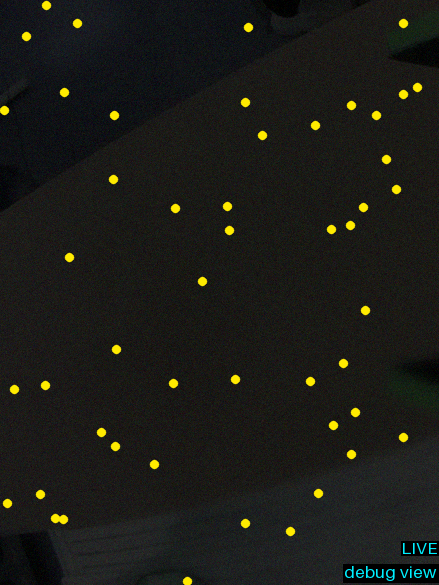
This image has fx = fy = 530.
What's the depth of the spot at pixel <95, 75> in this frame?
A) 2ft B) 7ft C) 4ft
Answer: B) 7ft
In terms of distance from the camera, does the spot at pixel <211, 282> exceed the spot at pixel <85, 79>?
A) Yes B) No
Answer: B) No
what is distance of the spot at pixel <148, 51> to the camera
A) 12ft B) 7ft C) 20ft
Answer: B) 7ft
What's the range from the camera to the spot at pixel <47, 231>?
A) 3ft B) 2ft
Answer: A) 3ft
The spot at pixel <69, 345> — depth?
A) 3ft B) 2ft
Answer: A) 3ft
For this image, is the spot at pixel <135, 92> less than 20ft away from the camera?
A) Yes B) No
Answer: A) Yes
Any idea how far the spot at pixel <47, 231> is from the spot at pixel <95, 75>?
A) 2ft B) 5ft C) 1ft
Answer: B) 5ft
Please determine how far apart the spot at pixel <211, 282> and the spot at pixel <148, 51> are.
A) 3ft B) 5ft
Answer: B) 5ft
